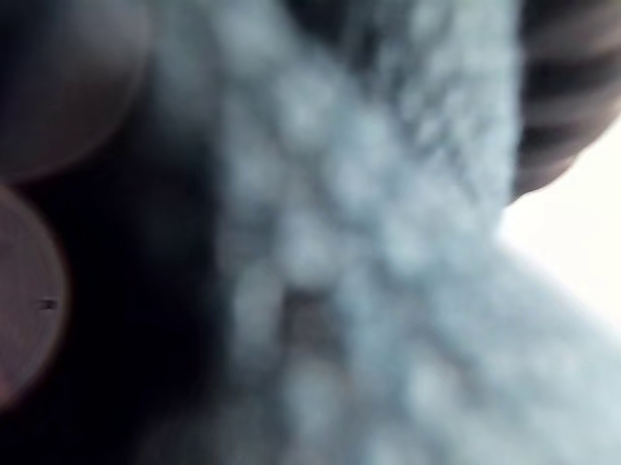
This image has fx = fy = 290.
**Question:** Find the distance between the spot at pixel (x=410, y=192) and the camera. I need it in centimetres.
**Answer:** 7.2 centimetres.

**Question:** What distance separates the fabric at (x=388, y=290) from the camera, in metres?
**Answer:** 0.067 metres.

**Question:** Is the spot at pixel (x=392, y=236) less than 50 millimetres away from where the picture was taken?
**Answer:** No.

